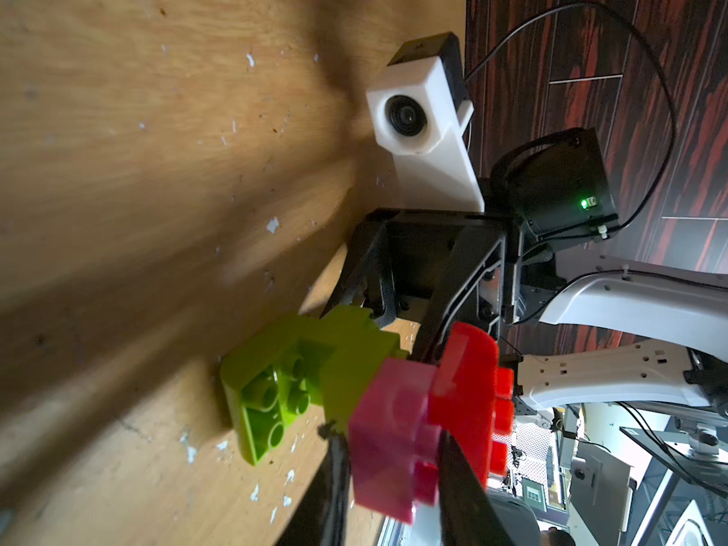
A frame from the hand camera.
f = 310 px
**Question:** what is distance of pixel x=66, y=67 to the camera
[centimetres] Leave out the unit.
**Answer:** 7.3

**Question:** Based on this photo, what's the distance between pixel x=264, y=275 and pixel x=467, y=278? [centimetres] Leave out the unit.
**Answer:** 9.4

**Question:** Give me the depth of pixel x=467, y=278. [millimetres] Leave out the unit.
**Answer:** 148

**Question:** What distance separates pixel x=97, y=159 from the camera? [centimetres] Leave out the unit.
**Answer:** 8.0

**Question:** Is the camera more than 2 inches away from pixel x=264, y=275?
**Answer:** yes

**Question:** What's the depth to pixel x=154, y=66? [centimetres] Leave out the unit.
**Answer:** 8.9

